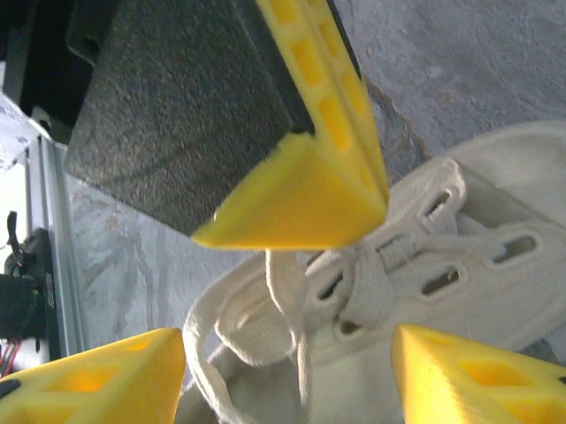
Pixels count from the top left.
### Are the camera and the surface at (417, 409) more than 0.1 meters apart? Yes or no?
No.

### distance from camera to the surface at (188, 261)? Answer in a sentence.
I'd estimate 0.289 meters.

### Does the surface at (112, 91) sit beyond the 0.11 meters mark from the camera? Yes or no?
No.

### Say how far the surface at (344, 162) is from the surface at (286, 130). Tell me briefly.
Roughly 0.015 meters.

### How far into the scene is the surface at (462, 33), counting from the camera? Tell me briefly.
Somewhere near 0.247 meters.

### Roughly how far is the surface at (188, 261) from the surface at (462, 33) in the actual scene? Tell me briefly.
Somewhere around 0.273 meters.

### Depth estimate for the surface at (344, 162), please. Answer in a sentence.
The surface at (344, 162) sits about 0.061 meters away.

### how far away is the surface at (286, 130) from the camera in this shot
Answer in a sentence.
The depth is 0.051 meters.

